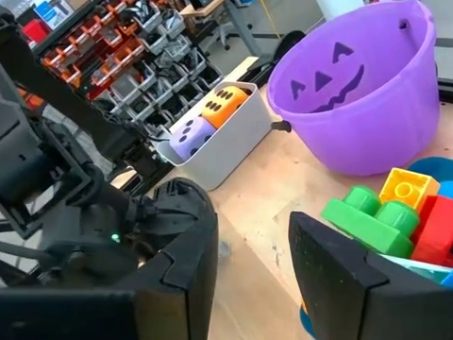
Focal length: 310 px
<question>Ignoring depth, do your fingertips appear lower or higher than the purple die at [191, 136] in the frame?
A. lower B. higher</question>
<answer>A</answer>
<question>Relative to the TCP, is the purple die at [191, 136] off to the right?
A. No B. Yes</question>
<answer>A</answer>
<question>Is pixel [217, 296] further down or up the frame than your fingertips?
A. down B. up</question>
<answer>A</answer>
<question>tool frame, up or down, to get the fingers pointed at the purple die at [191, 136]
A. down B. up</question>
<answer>A</answer>
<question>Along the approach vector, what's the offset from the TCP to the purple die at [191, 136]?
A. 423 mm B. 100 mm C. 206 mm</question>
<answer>A</answer>
